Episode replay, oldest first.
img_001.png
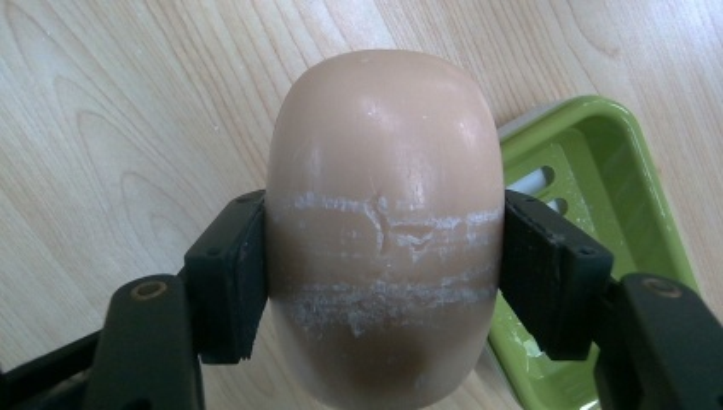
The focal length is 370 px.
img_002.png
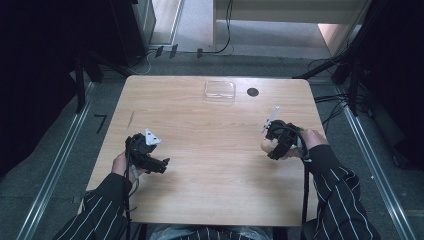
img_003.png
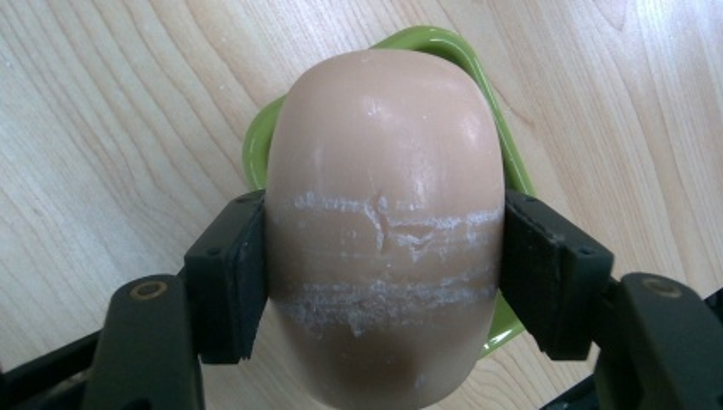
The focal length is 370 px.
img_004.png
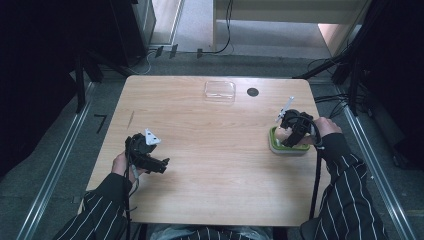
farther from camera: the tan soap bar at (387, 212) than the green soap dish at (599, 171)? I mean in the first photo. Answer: No.
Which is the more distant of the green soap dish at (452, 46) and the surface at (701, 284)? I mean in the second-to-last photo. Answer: surface at (701, 284)
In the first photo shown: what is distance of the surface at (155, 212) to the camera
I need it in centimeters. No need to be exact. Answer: 16
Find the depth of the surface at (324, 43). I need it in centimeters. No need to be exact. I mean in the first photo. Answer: 16
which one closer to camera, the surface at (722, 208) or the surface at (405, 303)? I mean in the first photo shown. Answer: surface at (405, 303)
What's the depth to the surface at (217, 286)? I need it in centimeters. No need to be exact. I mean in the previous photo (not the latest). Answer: 7
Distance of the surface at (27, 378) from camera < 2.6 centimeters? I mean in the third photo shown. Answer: No.
